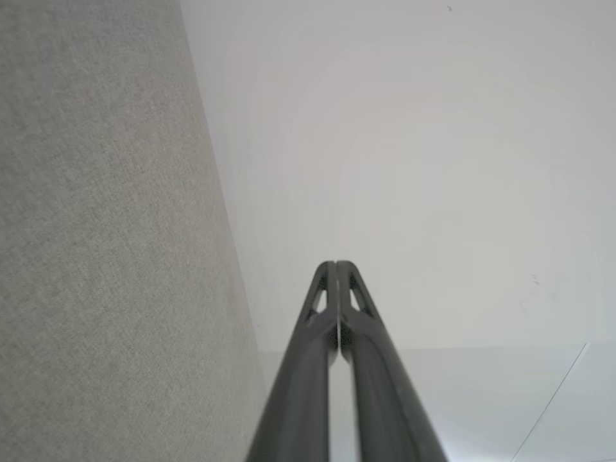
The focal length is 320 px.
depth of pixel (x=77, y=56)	172mm
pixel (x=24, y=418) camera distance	147mm
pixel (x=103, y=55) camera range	190mm
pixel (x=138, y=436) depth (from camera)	214mm
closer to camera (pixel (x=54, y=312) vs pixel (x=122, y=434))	pixel (x=54, y=312)
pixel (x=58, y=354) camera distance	163mm
